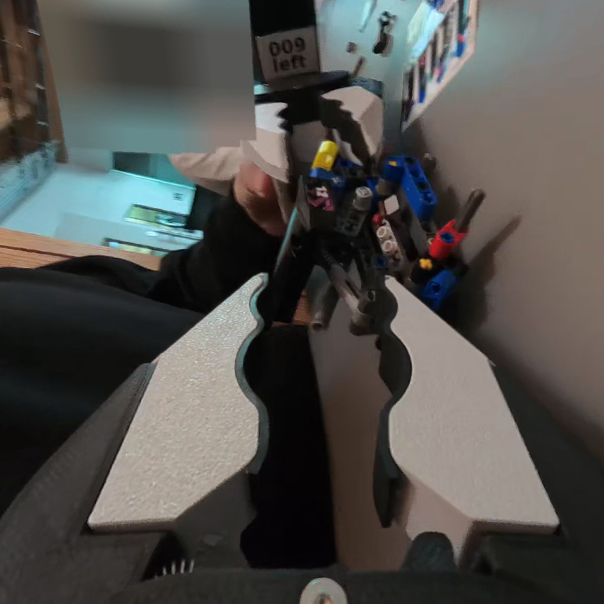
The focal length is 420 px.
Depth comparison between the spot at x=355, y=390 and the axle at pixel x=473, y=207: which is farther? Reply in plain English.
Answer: Between the spot at x=355, y=390 and the axle at pixel x=473, y=207, the more distant from the lens is the spot at x=355, y=390.
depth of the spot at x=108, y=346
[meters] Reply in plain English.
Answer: The camera sees the spot at x=108, y=346 at a depth of 0.322 metres.
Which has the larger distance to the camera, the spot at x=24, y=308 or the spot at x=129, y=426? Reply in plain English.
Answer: Between the spot at x=129, y=426 and the spot at x=24, y=308, the one that lies farther from the camera is the spot at x=24, y=308.
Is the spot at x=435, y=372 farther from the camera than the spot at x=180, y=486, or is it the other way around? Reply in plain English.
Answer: Seen from the camera, of the spot at x=435, y=372 and the spot at x=180, y=486 the further one is the spot at x=435, y=372.
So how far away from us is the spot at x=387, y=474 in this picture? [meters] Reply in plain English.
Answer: Measured from the camera, the spot at x=387, y=474 is 0.070 metres away.
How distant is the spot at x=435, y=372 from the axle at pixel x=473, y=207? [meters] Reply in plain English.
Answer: The 3D distance between the axle at pixel x=473, y=207 and the spot at x=435, y=372 comes to 0.080 metres.
